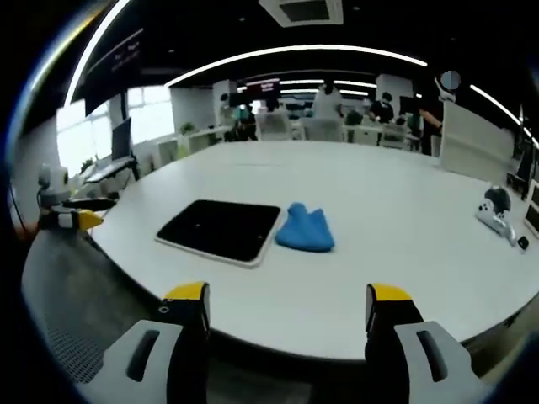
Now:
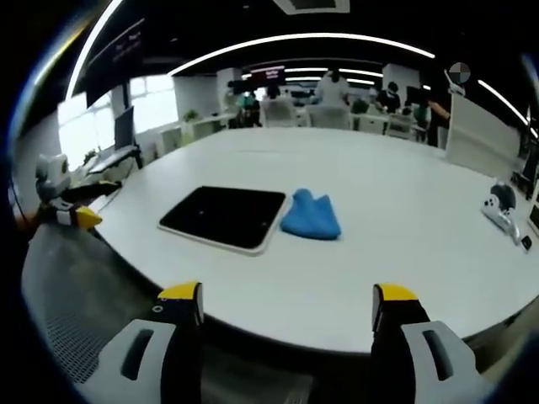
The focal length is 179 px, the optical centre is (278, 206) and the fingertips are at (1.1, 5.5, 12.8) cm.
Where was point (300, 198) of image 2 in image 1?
[294, 212]
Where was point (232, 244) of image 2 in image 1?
[228, 257]
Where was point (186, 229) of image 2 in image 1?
[183, 242]
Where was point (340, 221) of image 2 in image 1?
[334, 234]
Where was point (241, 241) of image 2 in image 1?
[237, 254]
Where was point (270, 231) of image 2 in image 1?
[266, 244]
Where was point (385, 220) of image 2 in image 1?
[378, 230]
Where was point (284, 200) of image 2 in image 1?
[279, 214]
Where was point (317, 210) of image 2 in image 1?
[311, 223]
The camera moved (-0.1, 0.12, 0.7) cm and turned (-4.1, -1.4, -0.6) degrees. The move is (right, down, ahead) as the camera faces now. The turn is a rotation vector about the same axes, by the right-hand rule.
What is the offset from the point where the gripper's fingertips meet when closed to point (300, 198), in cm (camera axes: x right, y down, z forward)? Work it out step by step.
In image 1: (294, 212)
Lens distortion: small
With the camera's turn undone = (294, 212) rotated by (4.1, 1.4, 0.6) degrees = (298, 199)
Parallax in x = 298 - 300 = -2 px, too small to triangulate
Depth: about 30.6 cm
Right of the camera = (x - centre x) * depth / focal length = (300 - 278) * 30.6 / 179 = 3.8 cm
Down from the camera = (y - centre y) * depth / focal length = (198 - 206) * 30.6 / 179 = -1.4 cm
From the fingertips = (right, down, depth) - fingertips = (3.8, -1.4, 30.6) - (1.1, 5.5, 12.8) = (2.7, -6.9, 17.8) cm
Is that point where the fingertips would close? no
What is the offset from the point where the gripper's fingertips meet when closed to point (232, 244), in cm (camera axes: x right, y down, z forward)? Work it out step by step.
In image 1: (228, 257)
Lens distortion: small
With the camera's turn undone = (228, 257) rotated by (4.1, 1.4, 0.6) degrees = (233, 243)
Parallax in x = 233 - 232 = 1 px, too small to triangulate
Depth: about 24.5 cm
Right of the camera: about -6.6 cm
Down from the camera: about 5.4 cm
From the fingertips = (right, down, depth) - fingertips = (-6.6, 5.4, 24.5) - (1.1, 5.5, 12.8) = (-7.7, -0.1, 11.7) cm
Is that point where the fingertips would close? no
